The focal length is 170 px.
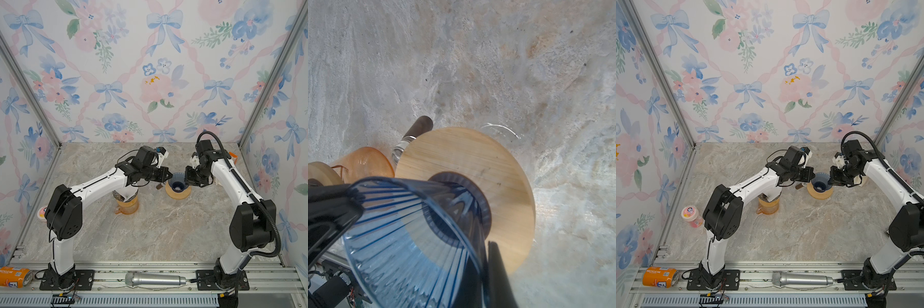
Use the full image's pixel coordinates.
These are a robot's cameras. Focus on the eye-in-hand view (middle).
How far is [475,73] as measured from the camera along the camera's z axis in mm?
224

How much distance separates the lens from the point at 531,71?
7.55 inches

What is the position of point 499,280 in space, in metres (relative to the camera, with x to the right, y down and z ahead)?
(0.014, 0.042, 0.059)

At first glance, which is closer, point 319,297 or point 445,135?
point 445,135

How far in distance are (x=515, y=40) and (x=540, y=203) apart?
19.4 centimetres

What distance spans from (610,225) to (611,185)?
0.050 m

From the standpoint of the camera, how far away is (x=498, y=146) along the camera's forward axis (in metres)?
0.107

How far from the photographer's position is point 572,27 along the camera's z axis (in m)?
0.164

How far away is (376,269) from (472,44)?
0.233 m

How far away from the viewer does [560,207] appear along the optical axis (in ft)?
0.693

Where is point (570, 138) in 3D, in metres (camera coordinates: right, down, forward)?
(0.127, -0.018, 0.187)

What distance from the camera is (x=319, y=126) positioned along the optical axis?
41.7 cm

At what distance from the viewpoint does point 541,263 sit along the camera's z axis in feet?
0.796

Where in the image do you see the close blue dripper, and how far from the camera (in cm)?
(410,226), 12.8 cm

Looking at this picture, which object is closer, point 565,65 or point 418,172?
point 418,172

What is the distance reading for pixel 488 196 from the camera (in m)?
0.117

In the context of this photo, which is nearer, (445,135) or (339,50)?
(445,135)

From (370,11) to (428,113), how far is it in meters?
0.165
